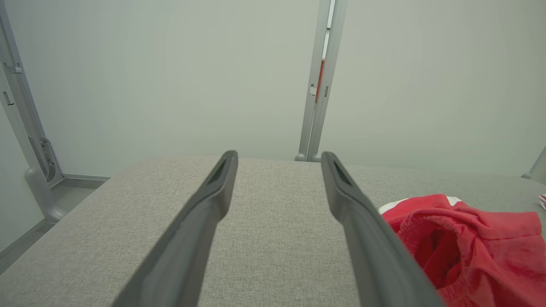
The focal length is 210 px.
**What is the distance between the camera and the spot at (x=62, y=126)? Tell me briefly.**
The spot at (x=62, y=126) appears at a camera distance of 75.2 centimeters.

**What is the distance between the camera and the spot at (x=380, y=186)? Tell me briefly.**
The spot at (x=380, y=186) appears at a camera distance of 40.9 centimeters.

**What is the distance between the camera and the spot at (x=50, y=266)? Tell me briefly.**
The spot at (x=50, y=266) appears at a camera distance of 22.3 centimeters.

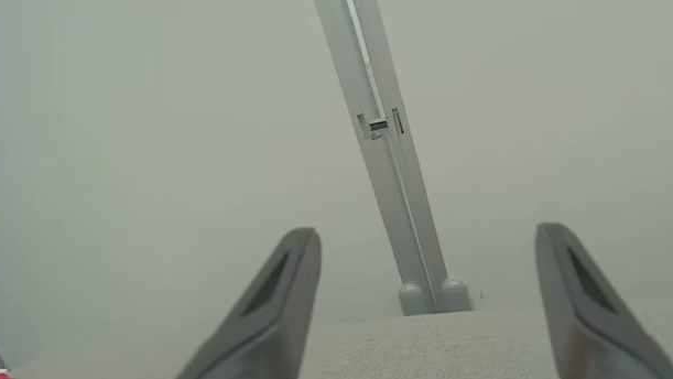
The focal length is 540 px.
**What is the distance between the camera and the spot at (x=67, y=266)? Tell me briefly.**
The spot at (x=67, y=266) appears at a camera distance of 108.0 centimeters.

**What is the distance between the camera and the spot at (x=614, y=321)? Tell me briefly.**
The spot at (x=614, y=321) appears at a camera distance of 8.0 centimeters.

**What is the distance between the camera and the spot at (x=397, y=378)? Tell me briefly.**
The spot at (x=397, y=378) appears at a camera distance of 40.1 centimeters.

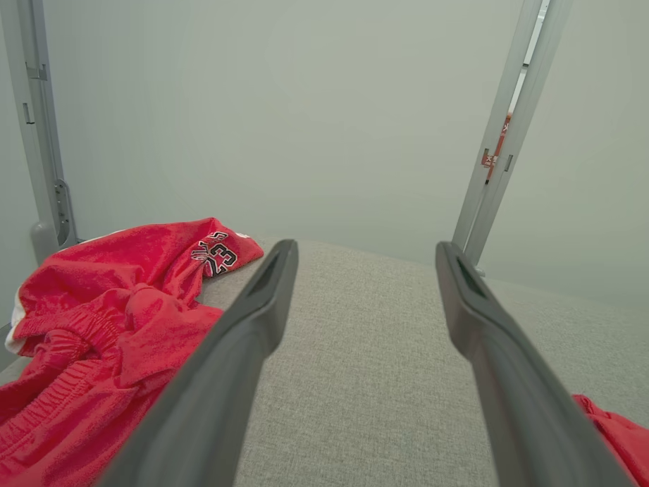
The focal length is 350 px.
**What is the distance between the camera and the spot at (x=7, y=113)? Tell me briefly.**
The spot at (x=7, y=113) appears at a camera distance of 57.2 centimeters.

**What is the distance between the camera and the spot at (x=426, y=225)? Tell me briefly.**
The spot at (x=426, y=225) appears at a camera distance of 76.0 centimeters.

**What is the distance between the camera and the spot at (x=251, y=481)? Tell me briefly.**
The spot at (x=251, y=481) appears at a camera distance of 20.9 centimeters.

